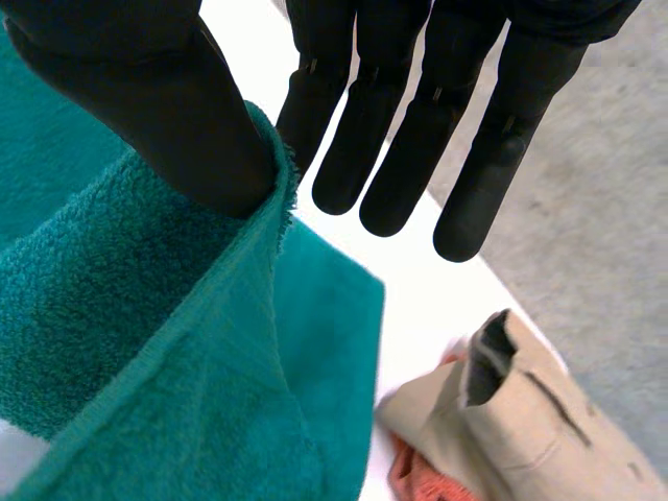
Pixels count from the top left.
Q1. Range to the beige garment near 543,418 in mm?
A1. 210

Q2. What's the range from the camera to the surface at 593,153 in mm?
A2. 510

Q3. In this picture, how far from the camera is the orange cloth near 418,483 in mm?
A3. 247

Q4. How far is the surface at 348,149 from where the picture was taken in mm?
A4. 134

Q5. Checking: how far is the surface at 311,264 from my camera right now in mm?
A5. 350

